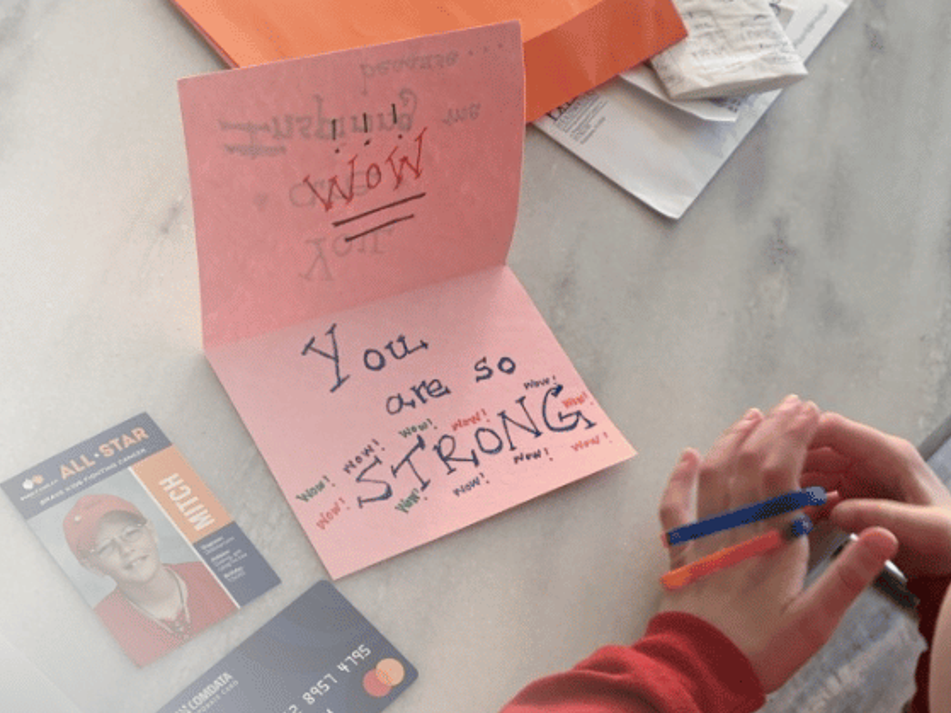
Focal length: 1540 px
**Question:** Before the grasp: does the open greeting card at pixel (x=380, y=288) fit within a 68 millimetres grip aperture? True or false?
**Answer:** False.

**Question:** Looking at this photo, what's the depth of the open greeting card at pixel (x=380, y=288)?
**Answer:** 619 millimetres from the camera.

